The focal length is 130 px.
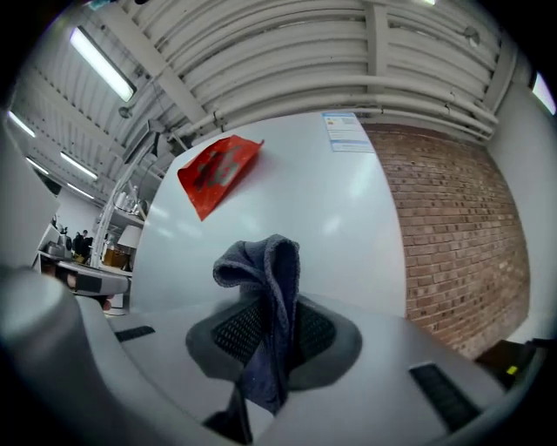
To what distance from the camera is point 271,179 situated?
0.181 metres

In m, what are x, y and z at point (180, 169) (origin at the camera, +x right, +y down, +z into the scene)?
(-0.164, -0.095, 0.184)

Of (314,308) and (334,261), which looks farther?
(334,261)

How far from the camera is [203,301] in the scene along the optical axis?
0.143 meters

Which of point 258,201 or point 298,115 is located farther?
point 298,115

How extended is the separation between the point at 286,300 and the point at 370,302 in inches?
3.56

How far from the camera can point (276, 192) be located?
0.170 metres

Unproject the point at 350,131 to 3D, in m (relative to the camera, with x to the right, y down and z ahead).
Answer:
(0.126, -0.164, 0.183)

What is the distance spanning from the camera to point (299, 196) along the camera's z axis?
16.0cm

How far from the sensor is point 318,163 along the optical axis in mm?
171

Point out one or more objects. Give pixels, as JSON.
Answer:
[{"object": "cloth", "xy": [266, 270]}]

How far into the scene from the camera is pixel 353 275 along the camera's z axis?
0.115 m

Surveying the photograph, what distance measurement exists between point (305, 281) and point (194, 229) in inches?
7.01

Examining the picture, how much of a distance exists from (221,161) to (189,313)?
0.819ft

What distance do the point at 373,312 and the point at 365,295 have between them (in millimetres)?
20

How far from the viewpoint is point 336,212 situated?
14.1 cm

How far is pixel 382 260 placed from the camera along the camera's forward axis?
0.366ft

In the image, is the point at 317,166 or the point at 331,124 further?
the point at 331,124
